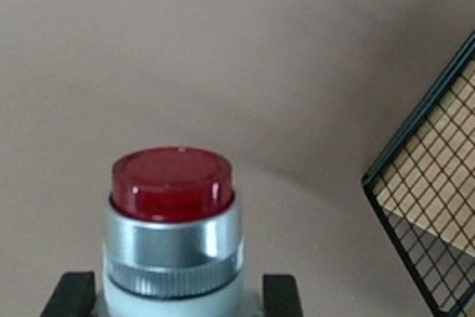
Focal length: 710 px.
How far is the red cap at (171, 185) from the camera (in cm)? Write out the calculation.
Physical span ~ 2.3 cm
Edge pixels: (113, 185), (232, 185)
Span in the image = 232 - 113 = 119 px
Depth = focal length * physical span / span in the image = 710 * 2.3 / 119 = 13.7 cm
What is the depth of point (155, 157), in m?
0.146
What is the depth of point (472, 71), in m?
0.470
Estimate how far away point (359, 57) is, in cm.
47.6
